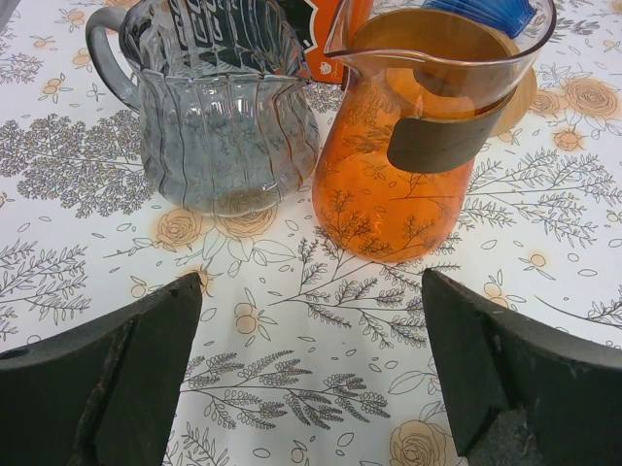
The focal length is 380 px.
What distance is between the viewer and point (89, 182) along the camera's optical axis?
0.243 metres

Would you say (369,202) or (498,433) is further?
(369,202)

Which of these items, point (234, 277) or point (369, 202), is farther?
point (234, 277)

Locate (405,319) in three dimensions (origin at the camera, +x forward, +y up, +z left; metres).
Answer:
(0.206, -0.047, -0.048)

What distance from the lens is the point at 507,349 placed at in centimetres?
8.5

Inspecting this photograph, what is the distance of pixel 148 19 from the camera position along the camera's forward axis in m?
0.185

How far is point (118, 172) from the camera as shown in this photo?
0.248 m

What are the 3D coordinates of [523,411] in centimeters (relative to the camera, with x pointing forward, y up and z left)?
(7.9, -3.7, -4.3)

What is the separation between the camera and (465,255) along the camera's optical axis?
0.225m

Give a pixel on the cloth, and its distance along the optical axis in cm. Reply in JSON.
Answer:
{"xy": [311, 369], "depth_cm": 19.3}

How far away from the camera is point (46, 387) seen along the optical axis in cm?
6.4

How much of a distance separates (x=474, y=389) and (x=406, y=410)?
93 mm

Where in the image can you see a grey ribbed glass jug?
(224,126)

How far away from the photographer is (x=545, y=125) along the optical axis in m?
0.278

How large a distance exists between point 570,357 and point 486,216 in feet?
0.603

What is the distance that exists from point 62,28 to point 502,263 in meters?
0.387

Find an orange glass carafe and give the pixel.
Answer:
(408, 165)

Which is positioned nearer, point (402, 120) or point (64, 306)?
point (402, 120)

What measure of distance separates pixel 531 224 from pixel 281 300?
0.162m

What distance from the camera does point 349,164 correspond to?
17.8cm
